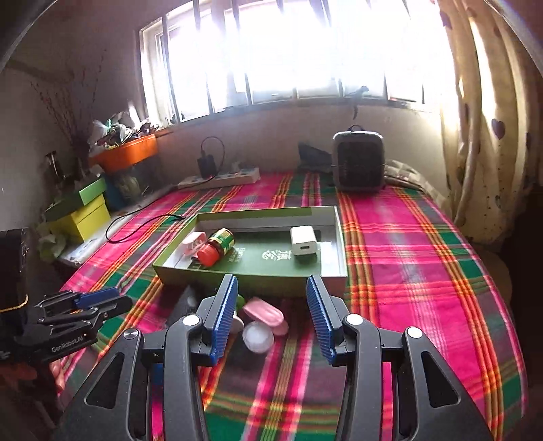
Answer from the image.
the white charger width: 32 mm
the bottle at column 219, row 242 - width: 32 mm
the bottle at column 219, row 242 measured length: 62 mm
dist the bottle at column 219, row 242 to the plaid bedspread at column 413, row 270: 263 mm
the green box at column 263, row 262 depth value: 278 mm
